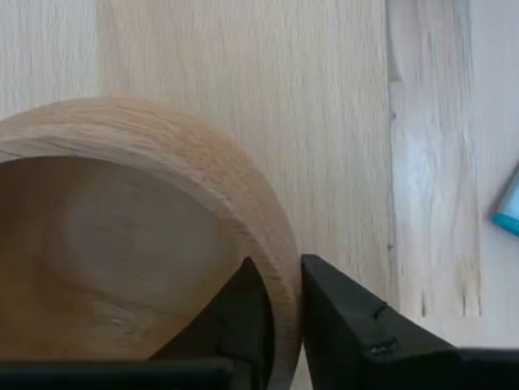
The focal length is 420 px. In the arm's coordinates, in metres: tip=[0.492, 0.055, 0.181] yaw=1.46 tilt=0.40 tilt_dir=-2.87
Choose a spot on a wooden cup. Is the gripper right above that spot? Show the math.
Wooden cup: pixel (68, 254)
Going straight down, the gripper lands at: (275, 271)
Error right in the image ≈ -0.067 m
Error up in the image ≈ 0.002 m
Image right, in the arm's axes = (cos(yaw), sin(yaw)) = (cos(1.46), sin(1.46)) = (0.111, 0.994)
Image up, in the arm's axes = (-sin(yaw), cos(yaw)) = (-0.994, 0.111)
Move = error right × image right + error up × image up = -0.067 × (0.111, 0.994) + 0.002 × (-0.994, 0.111) = (-0.009, -0.066) m
New position = tip + move = (0.492, 0.055) + (-0.009, -0.066) = (0.483, -0.011) m
Distance to move = √((-0.009)² + (-0.066)²) = 0.067 m
Lined up (within 0.02 m)? 0.067 ≥ 0.02, so no
